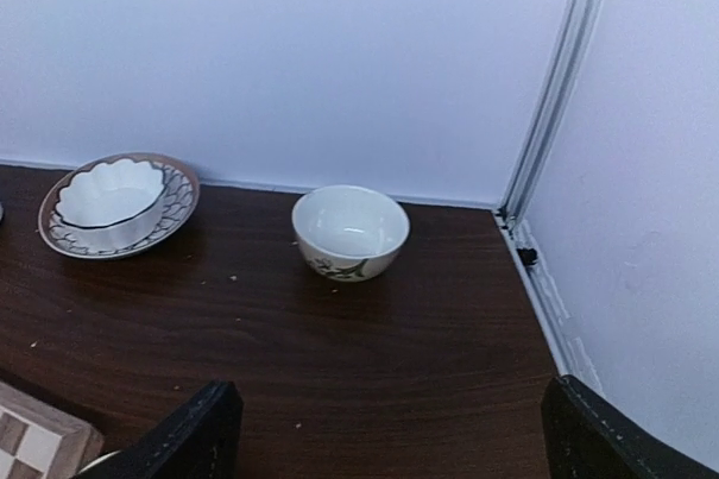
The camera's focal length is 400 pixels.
The lateral shift required before the jaws line up with the cream bowl near <352, 229> is 4.1 centimeters to the left.
Distance from the fingertips to the brown-rimmed patterned plate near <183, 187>: 42.7 centimeters.
Depth-wise, along the approach, the cream bowl near <352, 229> lies in front of the fingers by 32.9 centimeters.
